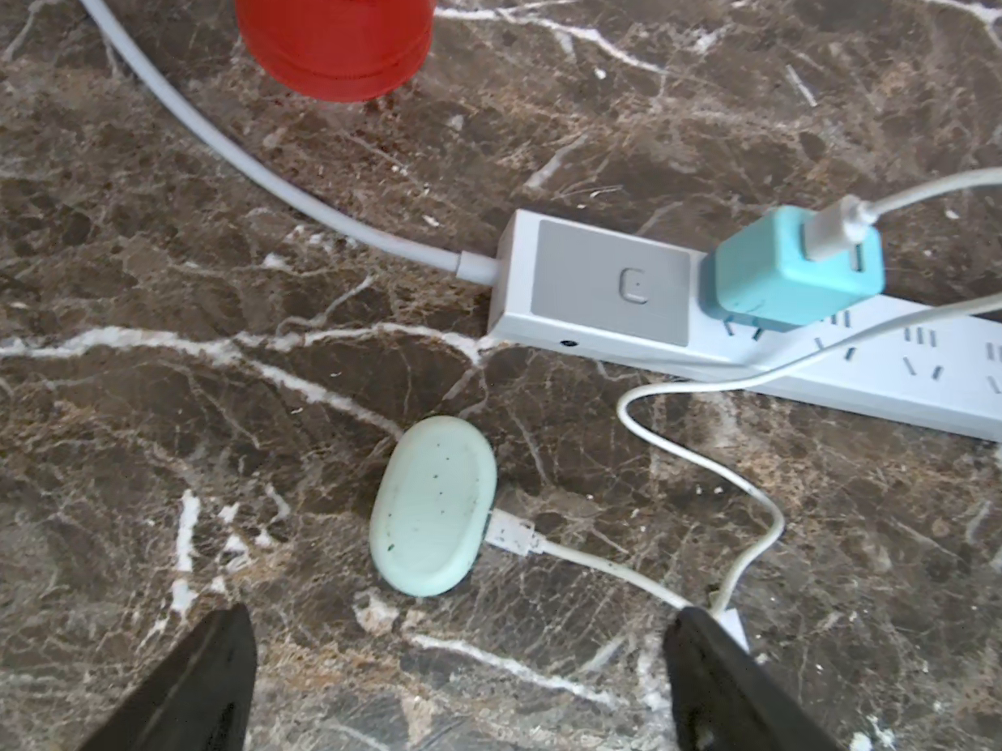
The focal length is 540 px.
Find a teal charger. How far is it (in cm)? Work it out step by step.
Location: (765, 283)
Opposite edges: (785, 325), (801, 208)
Size in pixels = √((801 - 785)² + (325 - 208)²) = 118 px
Actual size ≈ 4.3 cm
Distance = focal length × actual size / size in pixels = 540 × 4.3 / 118 = 19.7 cm
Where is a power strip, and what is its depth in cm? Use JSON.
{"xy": [592, 293], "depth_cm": 21.2}
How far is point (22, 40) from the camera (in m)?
0.232
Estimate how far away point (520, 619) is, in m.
0.209
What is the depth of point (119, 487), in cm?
19.7
